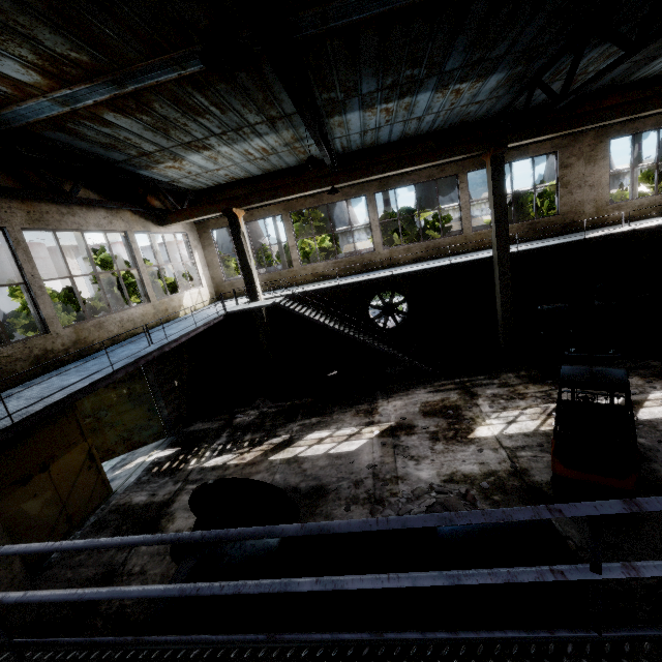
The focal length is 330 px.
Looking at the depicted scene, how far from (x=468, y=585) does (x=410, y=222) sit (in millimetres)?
27828

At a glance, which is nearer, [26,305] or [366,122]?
[366,122]

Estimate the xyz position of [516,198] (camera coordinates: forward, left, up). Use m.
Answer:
(29.67, -16.64, 11.92)

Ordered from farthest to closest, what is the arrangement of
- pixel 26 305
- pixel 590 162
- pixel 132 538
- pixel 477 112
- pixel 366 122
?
pixel 26 305 > pixel 590 162 > pixel 477 112 > pixel 366 122 > pixel 132 538

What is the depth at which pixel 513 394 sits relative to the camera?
34.8 ft

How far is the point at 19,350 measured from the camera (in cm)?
766

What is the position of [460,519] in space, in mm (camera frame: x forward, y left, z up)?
(1119, -439, -638)

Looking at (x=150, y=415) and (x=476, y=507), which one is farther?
(x=150, y=415)

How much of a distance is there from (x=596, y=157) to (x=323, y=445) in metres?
16.2

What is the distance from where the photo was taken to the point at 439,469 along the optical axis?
26.5ft

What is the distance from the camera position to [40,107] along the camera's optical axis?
7.07m

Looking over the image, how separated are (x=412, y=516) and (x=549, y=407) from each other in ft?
34.4

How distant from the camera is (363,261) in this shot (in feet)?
52.8

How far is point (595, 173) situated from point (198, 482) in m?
19.2

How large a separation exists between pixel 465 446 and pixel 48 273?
3104 inches

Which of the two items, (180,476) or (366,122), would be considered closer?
(180,476)

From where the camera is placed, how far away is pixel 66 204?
9.52m

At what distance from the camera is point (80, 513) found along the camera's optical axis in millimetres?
8758

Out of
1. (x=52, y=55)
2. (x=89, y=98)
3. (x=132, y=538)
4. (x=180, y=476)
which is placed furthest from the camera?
(x=180, y=476)

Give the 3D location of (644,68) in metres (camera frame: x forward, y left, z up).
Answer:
(12.01, -11.39, 9.51)

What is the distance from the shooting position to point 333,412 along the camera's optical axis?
11867mm

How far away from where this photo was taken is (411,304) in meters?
16.4

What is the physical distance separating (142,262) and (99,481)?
7.40m
